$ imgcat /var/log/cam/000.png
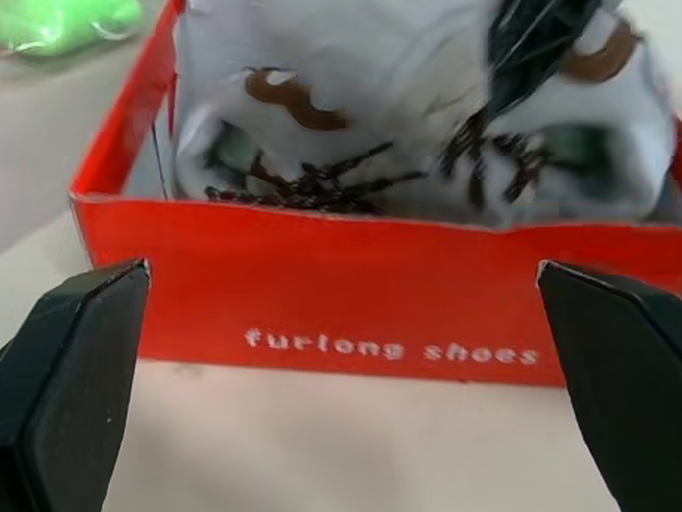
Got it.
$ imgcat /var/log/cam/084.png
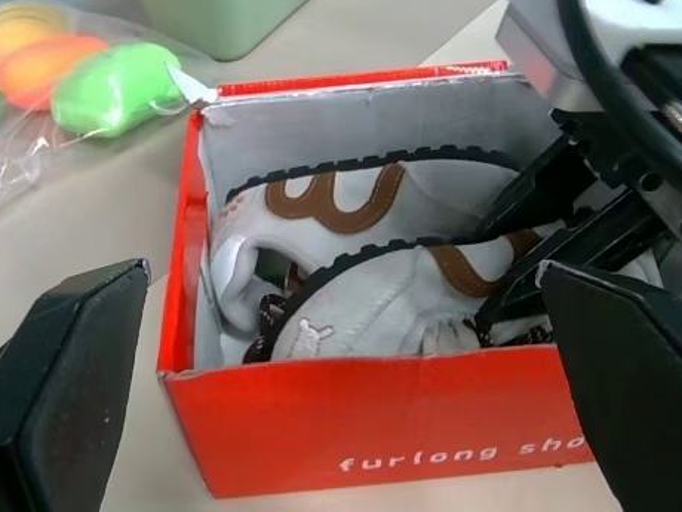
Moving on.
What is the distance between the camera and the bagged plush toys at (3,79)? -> Approximately 40.7 cm.
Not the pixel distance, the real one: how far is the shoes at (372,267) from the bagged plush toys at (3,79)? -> Approximately 34.8 cm.
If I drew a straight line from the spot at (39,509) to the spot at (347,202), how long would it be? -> Approximately 19.2 cm.
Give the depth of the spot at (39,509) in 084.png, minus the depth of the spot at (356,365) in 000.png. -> -15.4 cm.
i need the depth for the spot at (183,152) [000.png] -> Approximately 22.9 cm.
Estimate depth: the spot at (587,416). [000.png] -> Approximately 9.1 cm.
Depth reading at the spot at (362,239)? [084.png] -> Approximately 24.1 cm.
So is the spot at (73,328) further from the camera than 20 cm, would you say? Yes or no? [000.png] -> No.
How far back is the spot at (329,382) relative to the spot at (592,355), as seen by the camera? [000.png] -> Approximately 12.6 cm.
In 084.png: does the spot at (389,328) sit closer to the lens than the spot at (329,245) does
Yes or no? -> Yes.
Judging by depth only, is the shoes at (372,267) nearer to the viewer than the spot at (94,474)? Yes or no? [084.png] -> No.
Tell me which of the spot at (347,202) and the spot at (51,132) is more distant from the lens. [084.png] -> The spot at (51,132).
